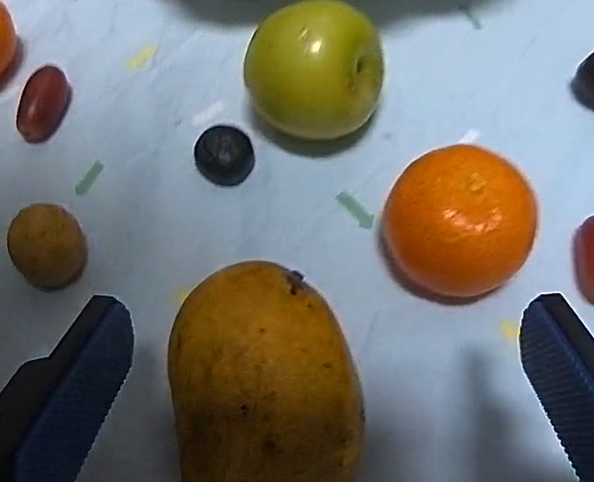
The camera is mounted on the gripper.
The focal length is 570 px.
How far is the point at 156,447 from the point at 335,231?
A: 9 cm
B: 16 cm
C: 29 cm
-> A
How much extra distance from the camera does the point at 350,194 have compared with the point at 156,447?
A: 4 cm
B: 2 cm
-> A
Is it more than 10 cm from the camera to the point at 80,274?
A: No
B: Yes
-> B
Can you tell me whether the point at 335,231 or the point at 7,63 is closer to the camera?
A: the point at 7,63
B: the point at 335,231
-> B
